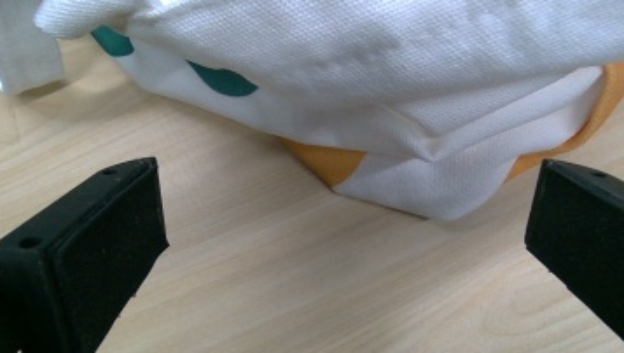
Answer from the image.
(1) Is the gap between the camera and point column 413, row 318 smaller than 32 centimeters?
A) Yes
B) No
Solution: A) Yes
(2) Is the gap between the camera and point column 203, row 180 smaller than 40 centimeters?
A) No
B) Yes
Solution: B) Yes
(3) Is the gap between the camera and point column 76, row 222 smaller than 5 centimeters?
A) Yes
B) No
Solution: B) No
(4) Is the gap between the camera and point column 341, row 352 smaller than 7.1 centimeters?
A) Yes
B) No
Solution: B) No
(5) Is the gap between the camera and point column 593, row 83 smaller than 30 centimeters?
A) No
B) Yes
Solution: B) Yes
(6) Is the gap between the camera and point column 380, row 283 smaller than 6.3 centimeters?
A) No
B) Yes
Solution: A) No
